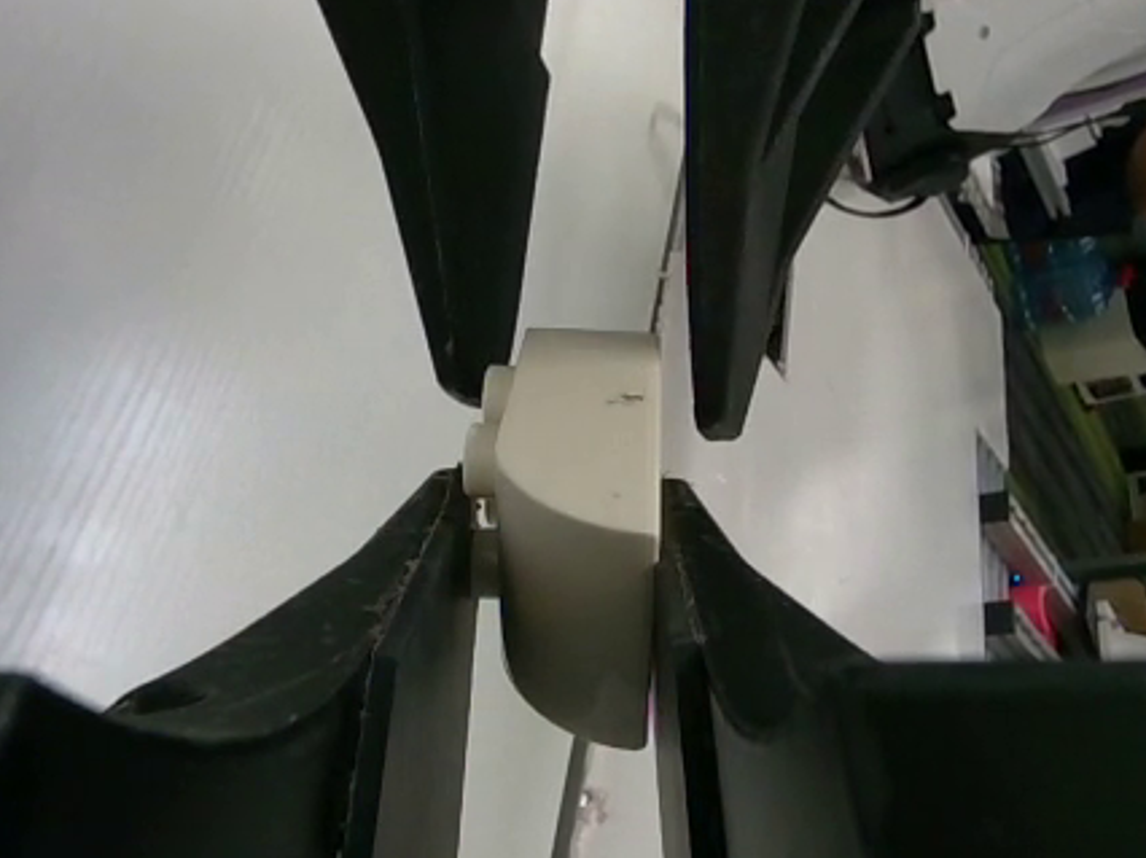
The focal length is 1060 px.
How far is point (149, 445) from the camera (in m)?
0.290
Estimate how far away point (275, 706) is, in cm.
7.1
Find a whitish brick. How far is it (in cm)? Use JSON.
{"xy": [579, 560], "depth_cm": 11.7}
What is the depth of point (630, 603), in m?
0.118
